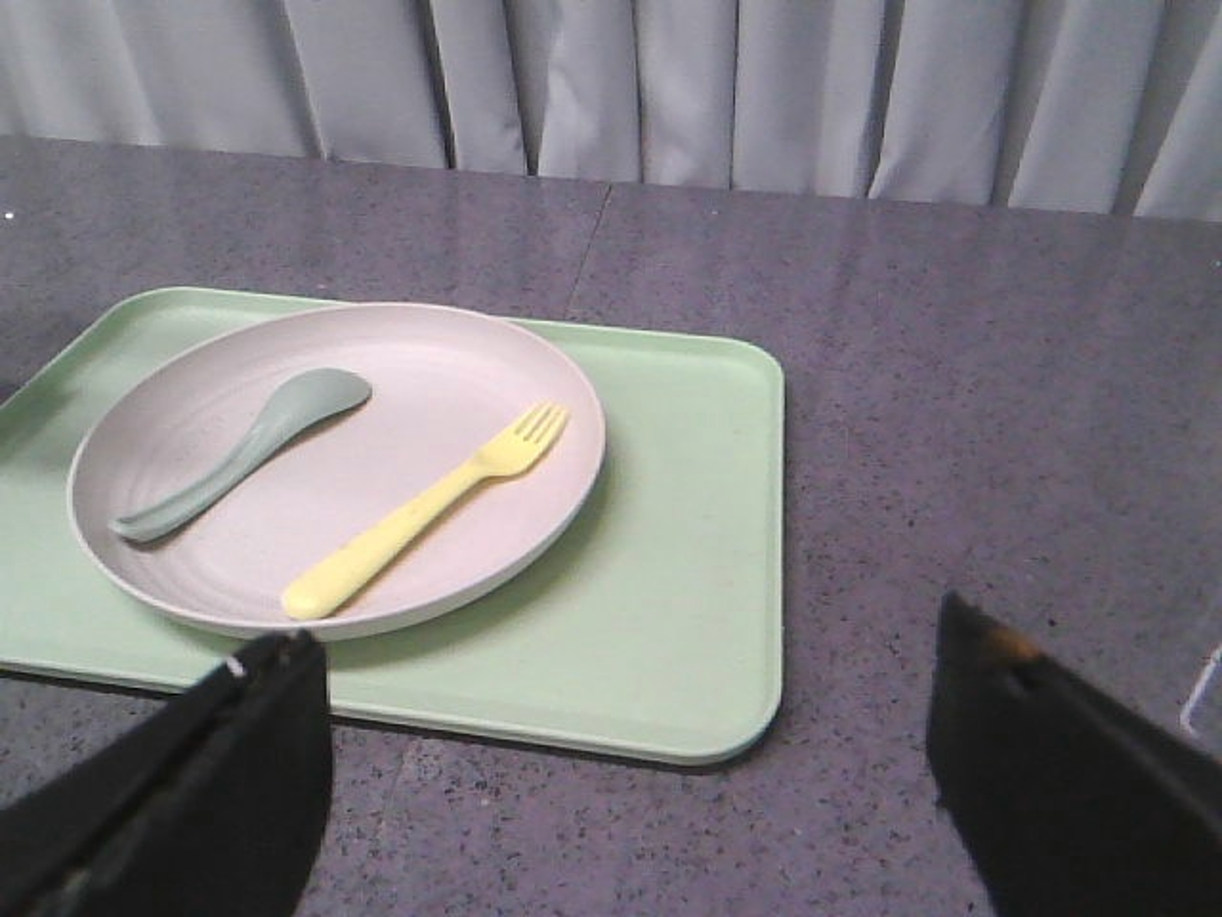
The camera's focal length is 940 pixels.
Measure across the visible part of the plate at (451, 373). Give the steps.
True size ≈ 21.8 cm
Opposite edges: (76, 534), (602, 412)
Size in the image = √((602 - 76)² + (534 - 412)²) = 540 px
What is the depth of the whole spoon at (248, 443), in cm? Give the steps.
True size ≈ 13.3 cm
Opposite edges: (116, 534), (351, 373)
Size in the image = √((351 - 116)² + (534 - 373)²) = 285 px
Depth = focal length · true size / size in the image = 940 · 13.3 / 285 = 43.9 cm
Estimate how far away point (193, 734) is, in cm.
8.8
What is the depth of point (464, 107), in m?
0.71
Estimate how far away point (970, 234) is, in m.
0.66
